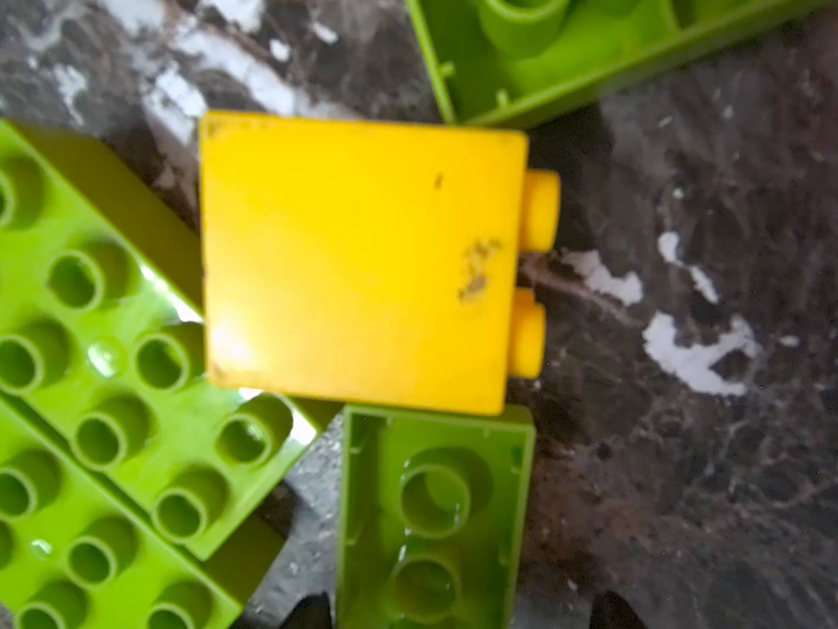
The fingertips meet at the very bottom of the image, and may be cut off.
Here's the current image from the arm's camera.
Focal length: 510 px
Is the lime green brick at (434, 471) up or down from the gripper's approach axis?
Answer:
Up.
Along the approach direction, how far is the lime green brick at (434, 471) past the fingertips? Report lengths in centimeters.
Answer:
0.7 centimeters.
